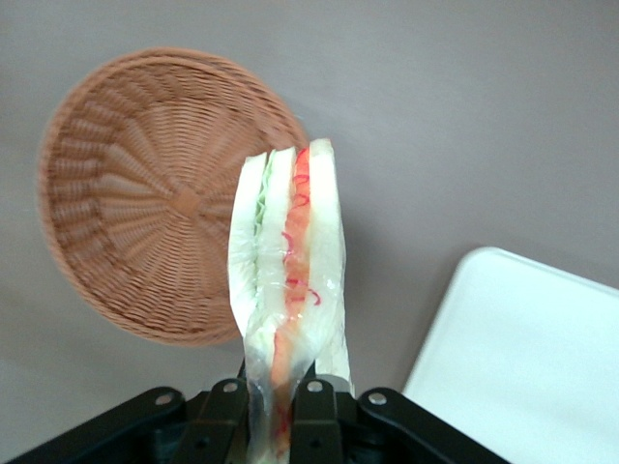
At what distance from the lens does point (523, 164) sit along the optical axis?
0.382m

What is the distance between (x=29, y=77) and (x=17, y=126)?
56 millimetres

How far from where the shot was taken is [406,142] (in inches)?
15.32

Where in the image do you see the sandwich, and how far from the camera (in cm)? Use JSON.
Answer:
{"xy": [290, 280], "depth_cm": 15.5}

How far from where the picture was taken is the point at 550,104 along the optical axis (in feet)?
1.213

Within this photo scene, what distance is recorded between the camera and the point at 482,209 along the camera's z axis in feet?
1.292

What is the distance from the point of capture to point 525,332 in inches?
16.12

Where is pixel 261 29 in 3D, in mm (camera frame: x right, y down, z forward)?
(-52, -213, 383)

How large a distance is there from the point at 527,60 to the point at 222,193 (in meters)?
0.333

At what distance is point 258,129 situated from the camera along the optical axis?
1.255ft

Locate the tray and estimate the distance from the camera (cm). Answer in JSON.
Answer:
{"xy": [532, 359], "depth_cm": 41.4}

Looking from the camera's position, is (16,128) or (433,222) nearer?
(433,222)

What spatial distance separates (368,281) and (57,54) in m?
0.422

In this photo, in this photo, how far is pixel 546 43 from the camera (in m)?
0.361

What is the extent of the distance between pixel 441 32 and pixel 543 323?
32.3 cm

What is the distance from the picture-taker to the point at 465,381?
1.399 ft

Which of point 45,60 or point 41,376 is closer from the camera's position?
point 45,60

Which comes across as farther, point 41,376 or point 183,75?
point 41,376

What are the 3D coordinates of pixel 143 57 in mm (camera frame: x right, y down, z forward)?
(-156, -166, 344)

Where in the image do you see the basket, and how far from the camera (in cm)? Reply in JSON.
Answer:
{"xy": [145, 193], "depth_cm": 41.3}
